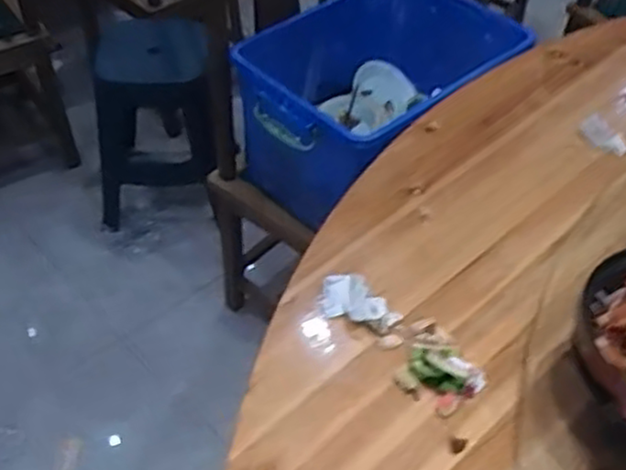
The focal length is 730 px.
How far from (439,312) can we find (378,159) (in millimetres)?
281

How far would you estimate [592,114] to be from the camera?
1.18 meters

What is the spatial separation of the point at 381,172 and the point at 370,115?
1.000 ft

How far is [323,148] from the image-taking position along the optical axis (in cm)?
118.9

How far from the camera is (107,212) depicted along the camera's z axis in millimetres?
1936

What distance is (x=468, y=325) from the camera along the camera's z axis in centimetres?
89.2

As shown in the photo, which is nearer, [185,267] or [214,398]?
[214,398]

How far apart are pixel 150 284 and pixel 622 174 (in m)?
1.16

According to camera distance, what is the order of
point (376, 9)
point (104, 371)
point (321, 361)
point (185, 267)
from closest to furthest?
point (321, 361) → point (376, 9) → point (104, 371) → point (185, 267)

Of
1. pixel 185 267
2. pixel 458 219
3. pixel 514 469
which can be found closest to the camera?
pixel 514 469

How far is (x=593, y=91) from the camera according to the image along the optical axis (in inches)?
49.15

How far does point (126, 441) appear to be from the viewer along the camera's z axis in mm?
1518

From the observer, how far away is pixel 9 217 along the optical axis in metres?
1.92

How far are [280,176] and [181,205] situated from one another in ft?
2.00

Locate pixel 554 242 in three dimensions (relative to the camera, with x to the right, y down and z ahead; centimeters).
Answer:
(32.3, 1.1, 99.1)

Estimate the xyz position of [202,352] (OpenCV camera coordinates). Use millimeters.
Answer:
(-263, 279, 1711)

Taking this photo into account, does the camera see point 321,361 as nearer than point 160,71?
Yes

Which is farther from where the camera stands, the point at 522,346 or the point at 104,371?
the point at 104,371

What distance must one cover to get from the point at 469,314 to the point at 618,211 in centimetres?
29.2

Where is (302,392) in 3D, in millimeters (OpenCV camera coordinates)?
(-13, 180, 823)

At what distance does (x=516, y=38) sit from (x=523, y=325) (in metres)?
0.67

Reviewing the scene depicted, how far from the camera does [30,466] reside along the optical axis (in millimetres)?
1471

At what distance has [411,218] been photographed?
40.02 inches
